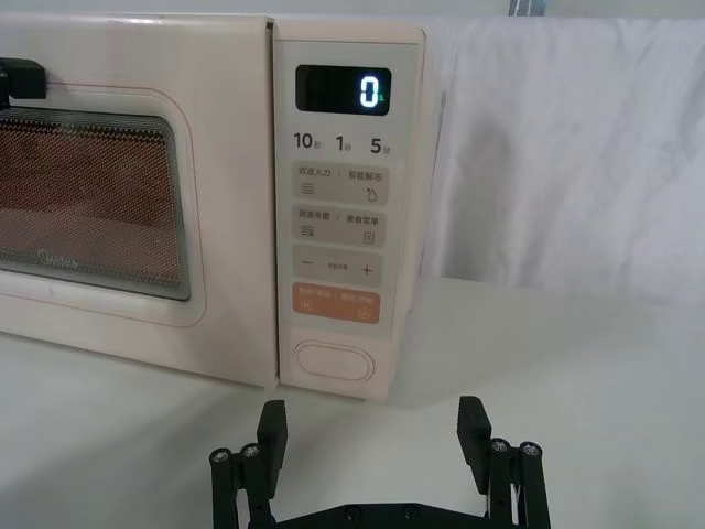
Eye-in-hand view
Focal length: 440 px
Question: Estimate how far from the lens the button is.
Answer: 12.0 inches.

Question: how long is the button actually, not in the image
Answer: 2.2 inches.

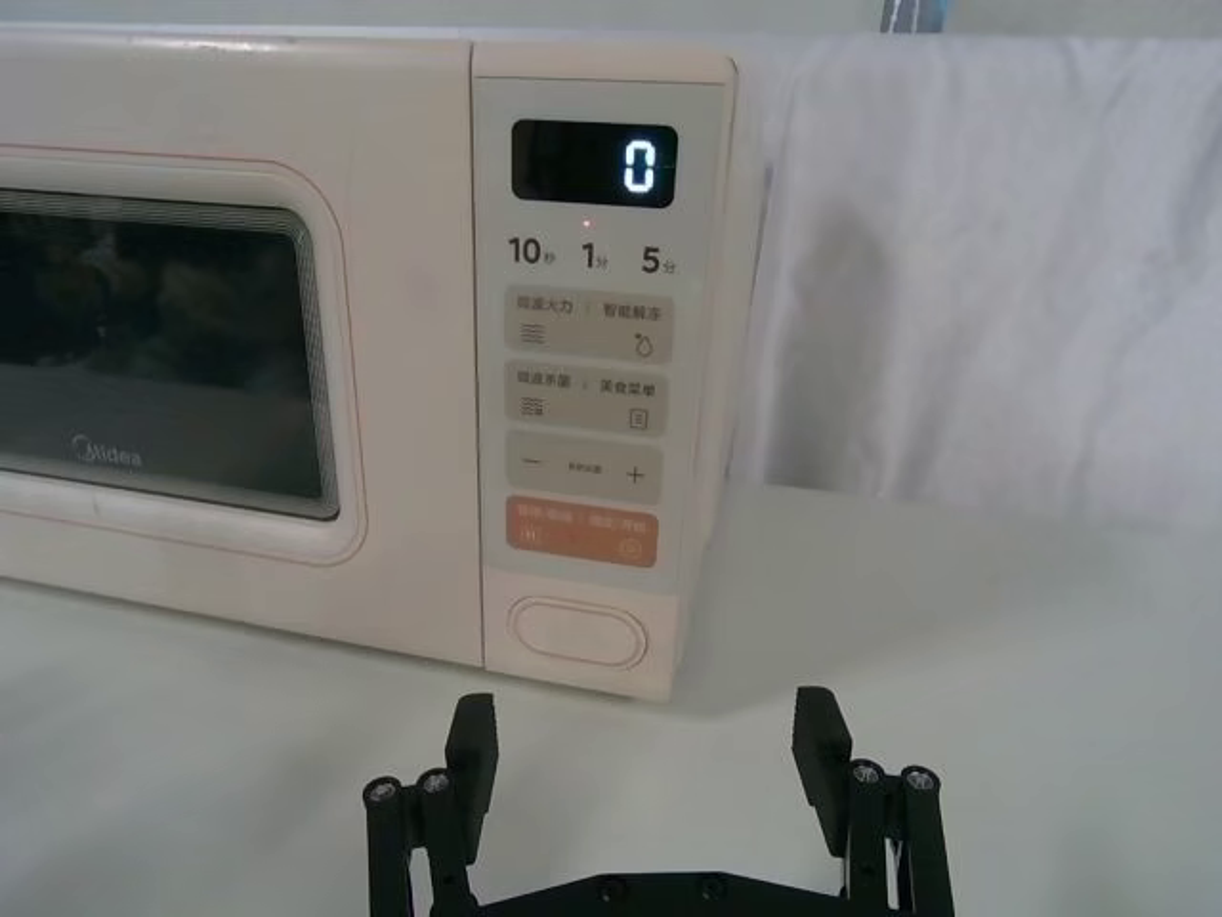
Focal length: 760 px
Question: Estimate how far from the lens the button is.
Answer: 12.0 inches.

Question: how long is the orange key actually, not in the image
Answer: 2.3 inches.

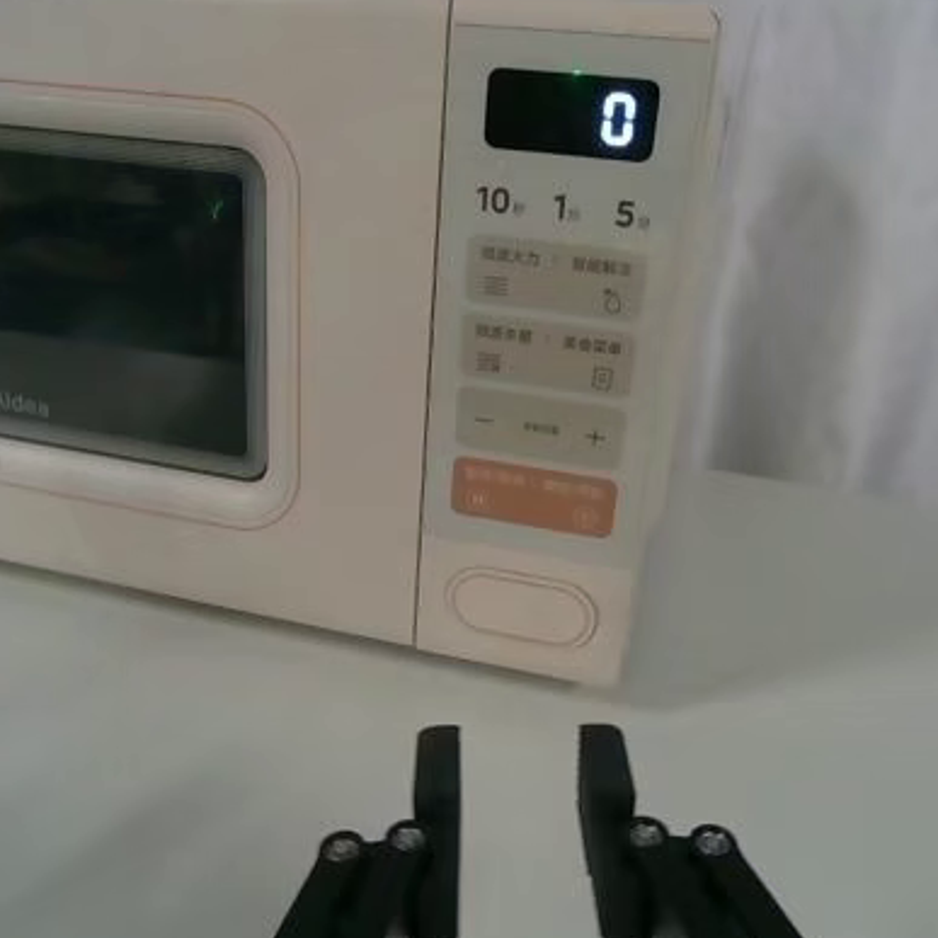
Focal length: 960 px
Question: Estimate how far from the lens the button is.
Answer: 14.0 inches.

